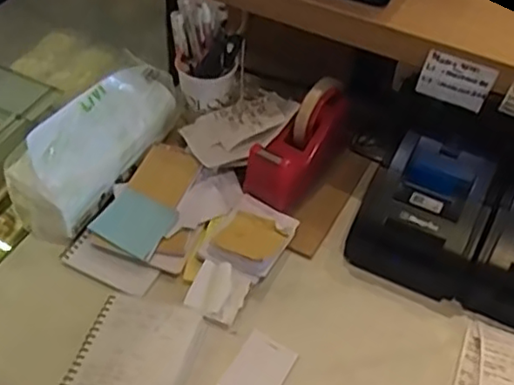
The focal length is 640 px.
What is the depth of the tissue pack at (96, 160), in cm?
77.0
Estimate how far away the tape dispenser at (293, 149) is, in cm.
78.2
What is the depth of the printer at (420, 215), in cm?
70.8
